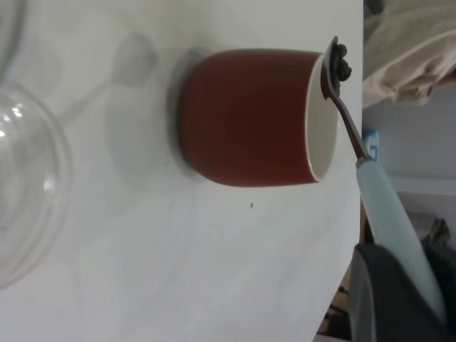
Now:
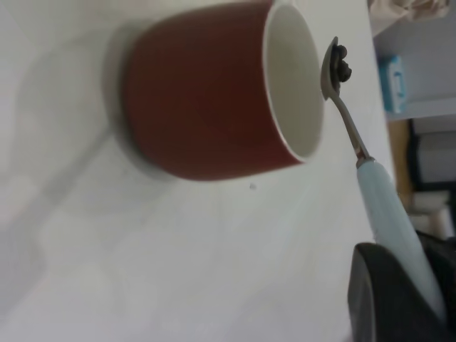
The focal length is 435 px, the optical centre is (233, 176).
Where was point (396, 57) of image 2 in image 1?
[375, 132]
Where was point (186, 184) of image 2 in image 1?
[206, 188]
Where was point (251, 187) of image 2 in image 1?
[251, 205]
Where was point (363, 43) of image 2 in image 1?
[354, 111]
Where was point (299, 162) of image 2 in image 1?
[313, 181]
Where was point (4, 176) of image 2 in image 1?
[92, 140]
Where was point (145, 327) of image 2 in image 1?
[157, 299]
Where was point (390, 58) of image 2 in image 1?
[370, 132]
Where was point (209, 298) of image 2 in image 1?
[205, 293]
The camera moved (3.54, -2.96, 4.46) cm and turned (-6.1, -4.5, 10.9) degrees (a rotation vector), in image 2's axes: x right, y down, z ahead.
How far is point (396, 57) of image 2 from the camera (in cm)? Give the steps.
In image 1: (375, 132)
Lens distortion: small
Corrected for the turn = (375, 132) rotated by (6.1, 4.5, -10.9) degrees = (401, 52)
Disparity in x = 401 - 396 = 5 px, too small to triangulate
Estimated depth ≈ 138.1 cm
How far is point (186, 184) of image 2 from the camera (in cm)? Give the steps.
In image 1: (206, 188)
Lens distortion: small
Corrected for the turn = (206, 188) rotated by (6.1, 4.5, -10.9) degrees = (238, 144)
Disparity in x = 238 - 186 = 52 px
Pixels from centre = 238 - 233 = 5 px
Depth = (focal length · move right - pixels from centre · move ahead) / disparity = (435 · 3.54 - 5 · 4.46) / 52 = (1539.9 - 22.3) / 52 = 1517.6 / 52 = 29.2 cm
